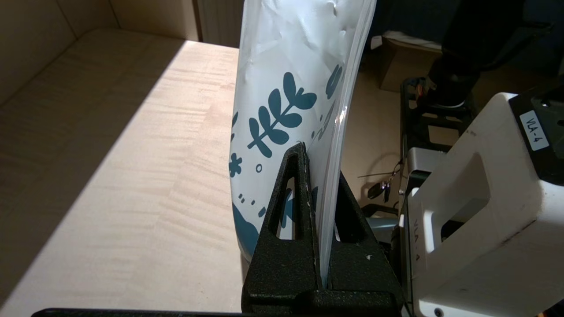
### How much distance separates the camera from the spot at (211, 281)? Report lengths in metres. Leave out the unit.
0.234

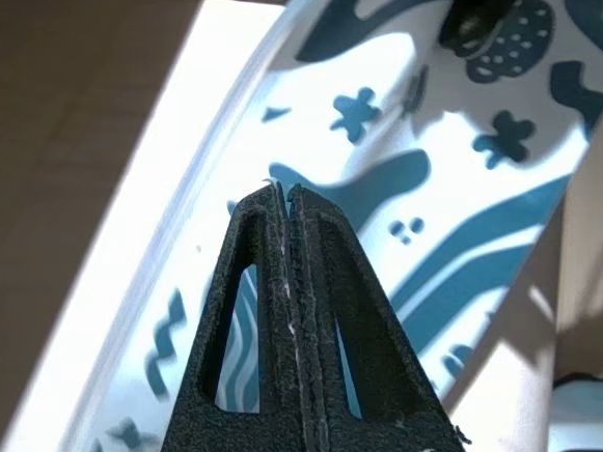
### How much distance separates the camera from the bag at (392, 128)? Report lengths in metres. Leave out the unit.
0.165

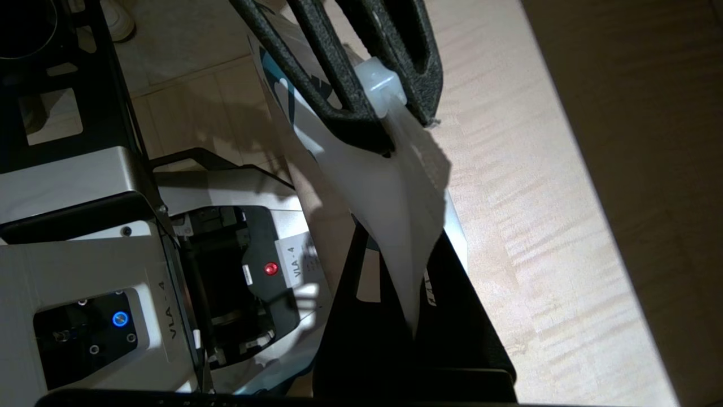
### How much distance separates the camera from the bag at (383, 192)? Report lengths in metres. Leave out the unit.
0.079

